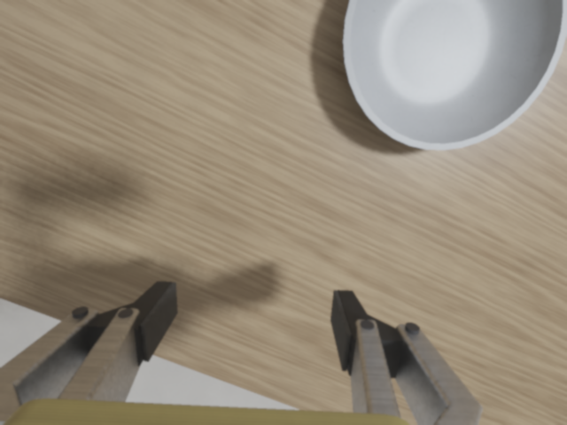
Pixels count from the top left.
In three-dimensional space, how far apart are the spot at pixel (18, 176) and the bowl at (450, 65) (mm)? A rough figure will do. Tell me briefly. roughly 239 mm
Please tell me the depth of the spot at pixel (255, 385) as seen from the camera. Use mm. A rough figure will do. Tell me briefly. It's about 204 mm away.
How far is the spot at pixel (510, 149) away from the spot at pixel (211, 324) (mm)? A rough figure will do. Tell me briefly. About 207 mm, straight-line.
i need the depth for the bowl at (450, 65)
Use mm. A rough figure will do. Tell me briefly. 145 mm, roughly.
How distant is the spot at pixel (205, 292) from the spot at pixel (255, 385) (mm)? A rough figure will do. Tell me briefly. ~80 mm
How far from the camera would you say the spot at pixel (211, 324) is (mm)? A rough figure will do. Tell me briefly. I'd estimate 190 mm.
The spot at pixel (510, 149) is less than 80 mm from camera, true? Reply YES or NO. NO.
How far away from the viewer does the spot at pixel (18, 176) sit (mm)? A rough figure will do. Tell me briefly. Depth: 162 mm.
